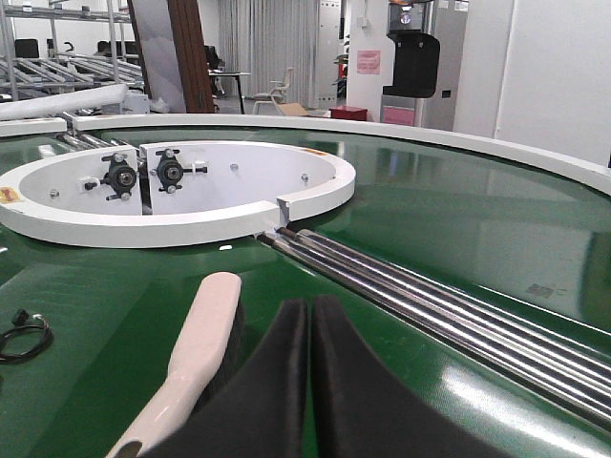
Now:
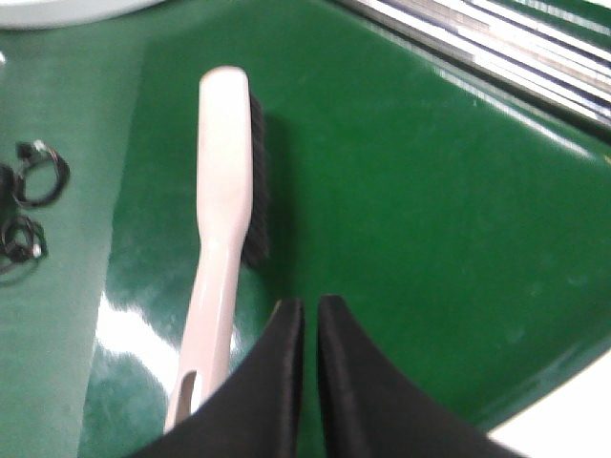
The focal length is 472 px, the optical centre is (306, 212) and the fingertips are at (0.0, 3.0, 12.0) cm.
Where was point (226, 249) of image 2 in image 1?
[191, 377]
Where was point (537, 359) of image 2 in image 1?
out of view
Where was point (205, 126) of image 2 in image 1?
[198, 301]
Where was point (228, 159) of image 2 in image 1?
[211, 322]
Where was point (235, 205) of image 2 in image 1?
[208, 351]
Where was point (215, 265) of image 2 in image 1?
[176, 386]
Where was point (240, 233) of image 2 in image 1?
[207, 371]
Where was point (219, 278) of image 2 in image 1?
[177, 393]
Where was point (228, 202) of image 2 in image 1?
[203, 349]
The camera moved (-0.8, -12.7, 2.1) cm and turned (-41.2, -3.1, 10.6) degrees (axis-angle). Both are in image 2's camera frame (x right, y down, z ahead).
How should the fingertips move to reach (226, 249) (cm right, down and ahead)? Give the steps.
In image 1: (191, 377)
Lens distortion: small
Corrected for the turn = (191, 377) rotated by (41.2, 3.1, -10.6) degrees = (218, 41)
Disparity in y = 41 - 249 = -208 px
Pixels from centre = 41 - 212 = -171 px
Depth = (focal length * move down - pixels from centre * move ahead) / disparity = (472 * (-12.7) - (-171) * 2.1) / (-208) = (-5994.4 - (-359.1)) / (-208) = -5635.3 / (-208) = 27.1 cm
Right of the camera = (x - centre x) * depth / focal length = (226 - 306) * 27.1 / 472 = -4.6 cm
Down from the camera = (y - centre y) * depth / focal length = (249 - 212) * 27.1 / 472 = 2.1 cm
From the fingertips = (right, down, depth) - fingertips = (-4.6, 2.1, 27.1) - (0.0, 3.0, 12.0) = (-4.6, -0.9, 15.1) cm
If I closed now, would that point be between the fingertips? no
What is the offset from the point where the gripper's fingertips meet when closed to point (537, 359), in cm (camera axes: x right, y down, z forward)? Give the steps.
In image 1: out of view, so can't triangulate
Depth ~ 28.0 cm
Right of the camera ~ 13.5 cm
Down from the camera ~ 8.7 cm
From the fingertips = (right, down, depth) - fingertips = (13.5, 8.7, 28.0) - (0.0, 3.0, 12.0) = (13.5, 5.7, 16.0) cm
If I closed now, would that point be between the fingertips? no
